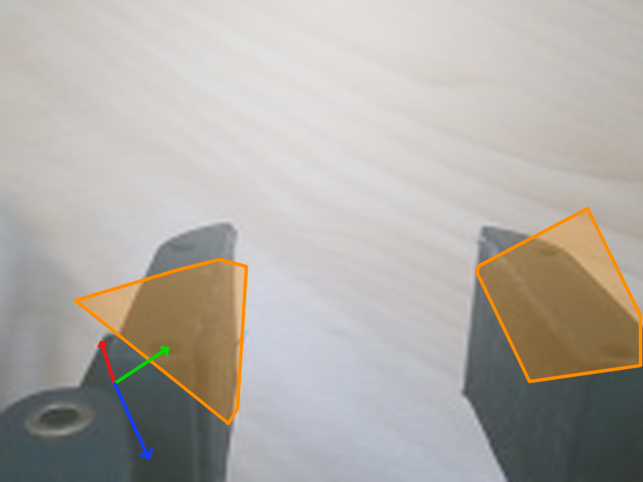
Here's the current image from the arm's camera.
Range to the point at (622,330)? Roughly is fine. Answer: around 0.08 meters
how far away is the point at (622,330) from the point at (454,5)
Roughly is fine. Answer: around 0.17 meters
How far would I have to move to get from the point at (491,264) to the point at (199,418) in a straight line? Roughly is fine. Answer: around 0.04 meters
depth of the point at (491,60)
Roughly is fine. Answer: around 0.22 meters
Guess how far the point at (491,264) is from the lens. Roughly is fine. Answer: around 0.10 meters
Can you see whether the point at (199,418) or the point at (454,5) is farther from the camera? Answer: the point at (454,5)
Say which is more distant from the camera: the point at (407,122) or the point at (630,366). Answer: the point at (407,122)
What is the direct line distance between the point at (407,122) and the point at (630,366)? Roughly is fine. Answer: around 0.13 meters
